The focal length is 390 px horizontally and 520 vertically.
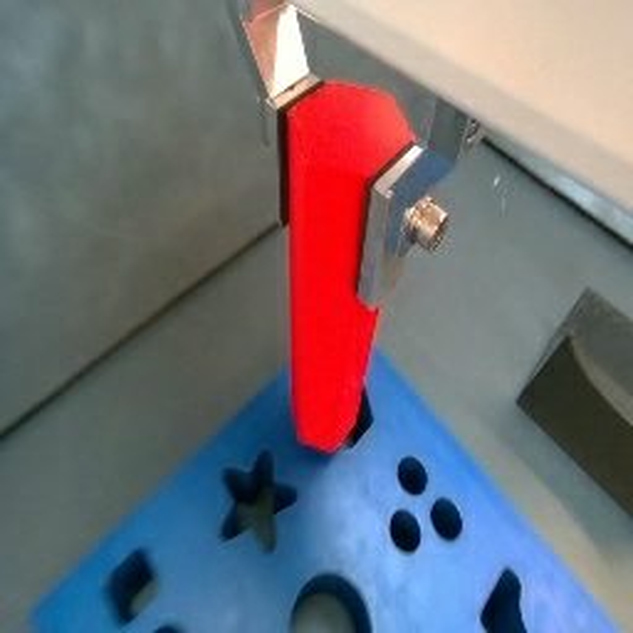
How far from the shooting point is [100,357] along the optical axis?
312 mm

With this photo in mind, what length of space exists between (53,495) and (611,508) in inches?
15.97

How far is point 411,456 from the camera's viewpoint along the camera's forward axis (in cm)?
24.9

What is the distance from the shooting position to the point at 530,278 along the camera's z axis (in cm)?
39.6

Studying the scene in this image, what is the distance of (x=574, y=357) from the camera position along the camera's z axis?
0.269 metres

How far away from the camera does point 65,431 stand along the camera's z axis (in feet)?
0.939

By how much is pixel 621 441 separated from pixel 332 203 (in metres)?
0.272

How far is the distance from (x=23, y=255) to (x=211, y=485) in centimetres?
18.9

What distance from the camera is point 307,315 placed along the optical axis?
6.15 inches

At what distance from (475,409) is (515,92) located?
0.289m

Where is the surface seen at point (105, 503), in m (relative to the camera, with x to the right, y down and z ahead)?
(-0.141, 0.095, 0.265)

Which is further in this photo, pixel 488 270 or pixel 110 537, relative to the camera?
pixel 488 270

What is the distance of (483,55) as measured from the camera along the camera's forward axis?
65 millimetres

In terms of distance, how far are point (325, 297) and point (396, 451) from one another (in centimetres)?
13.4

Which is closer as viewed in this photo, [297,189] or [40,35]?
[297,189]

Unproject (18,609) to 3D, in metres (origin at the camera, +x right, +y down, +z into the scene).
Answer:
(-0.176, 0.132, 0.233)

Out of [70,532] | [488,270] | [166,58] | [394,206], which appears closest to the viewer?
[394,206]

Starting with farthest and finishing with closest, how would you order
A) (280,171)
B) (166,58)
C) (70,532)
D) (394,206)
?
(166,58), (70,532), (280,171), (394,206)

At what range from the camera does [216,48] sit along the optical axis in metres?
0.346

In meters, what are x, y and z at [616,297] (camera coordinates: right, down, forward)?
(0.314, -0.016, 0.391)

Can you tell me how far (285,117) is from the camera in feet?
0.423

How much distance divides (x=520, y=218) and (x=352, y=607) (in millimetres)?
371
